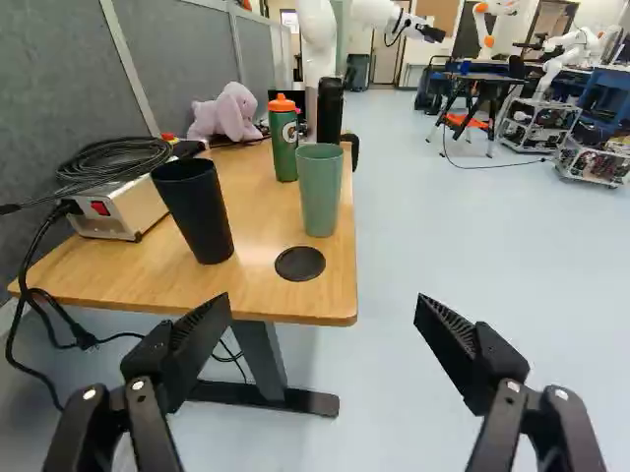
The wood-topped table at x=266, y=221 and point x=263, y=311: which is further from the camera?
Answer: The wood-topped table at x=266, y=221 sits farther back.
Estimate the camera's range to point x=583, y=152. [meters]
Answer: 2.171 m, roughly.
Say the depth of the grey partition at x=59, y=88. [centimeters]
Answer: About 46.6 cm from the camera.
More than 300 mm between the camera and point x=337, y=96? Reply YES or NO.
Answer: YES
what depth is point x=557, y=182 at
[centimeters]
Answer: I'd estimate 233.7 cm.
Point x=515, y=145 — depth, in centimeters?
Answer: Around 302.0 cm.
